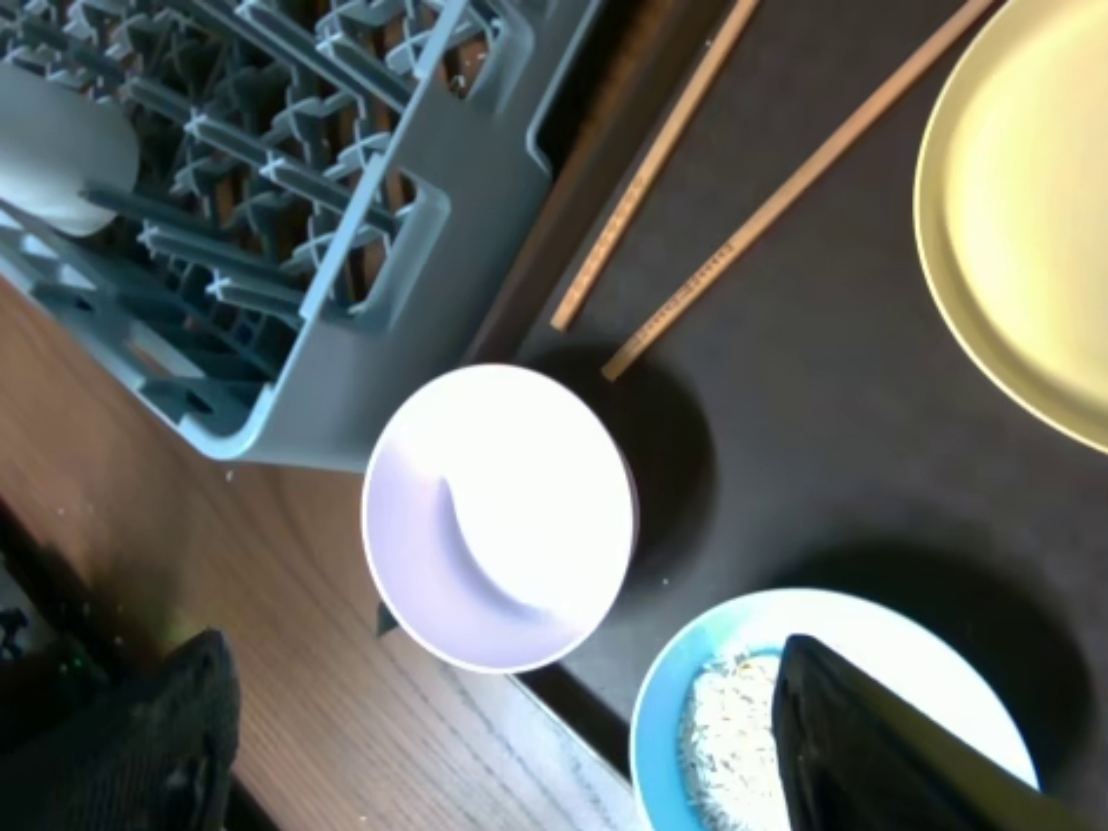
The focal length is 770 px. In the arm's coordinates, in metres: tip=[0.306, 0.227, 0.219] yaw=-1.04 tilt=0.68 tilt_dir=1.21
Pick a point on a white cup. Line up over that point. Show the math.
White cup: at (19, 133)
Where the gripper would land: (765, 557)
Error right in the picture ~ -0.324 m
Error up in the picture ~ 0.197 m
Picture right, in the arm's axes = (cos(yaw), sin(yaw)) = (cos(-1.04), sin(-1.04)) = (0.506, -0.862)
Picture up, in the arm's axes = (-sin(yaw), cos(yaw)) = (0.862, 0.506)
Move = error right * picture right + error up * picture up = -0.324 * (0.506, -0.862) + 0.197 * (0.862, 0.506) = (0.006, 0.379) m
Target = tip + move = (0.306, 0.227) + (0.006, 0.379) = (0.312, 0.606) m
Distance to move = sqrt(0.006**2 + 0.379**2) = 0.379 m
Lined up before moving (within 0.02 m)? 0.379 >= 0.02, so no
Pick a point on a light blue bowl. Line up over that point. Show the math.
Light blue bowl: at (746, 625)
Where the gripper would land: (765, 557)
Error right in the picture ~ -0.004 m
Error up in the picture ~ -0.023 m
Picture right, in the arm's axes = (cos(yaw), sin(yaw)) = (cos(-1.04), sin(-1.04)) = (0.506, -0.862)
Picture up, in the arm's axes = (-sin(yaw), cos(yaw)) = (0.862, 0.506)
Move = error right * picture right + error up * picture up = -0.004 * (0.506, -0.862) + (-0.023) * (0.862, 0.506) = (-0.022, -0.008) m
Target = tip + move = (0.306, 0.227) + (-0.022, -0.008) = (0.284, 0.219) m
Distance to move = sqrt((-0.022)**2 + (-0.008)**2) = 0.023 m
Lined up before moving (within 0.02 m)? 0.023 >= 0.02, so no
